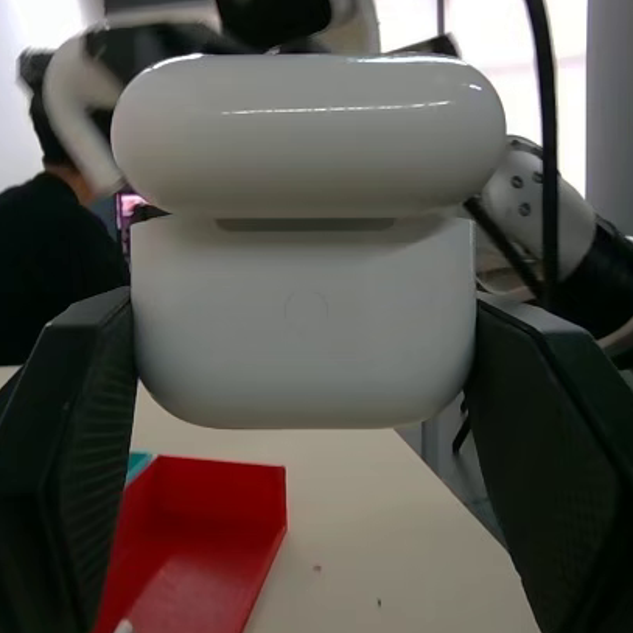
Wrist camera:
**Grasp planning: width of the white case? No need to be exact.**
5cm

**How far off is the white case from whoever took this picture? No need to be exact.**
9cm

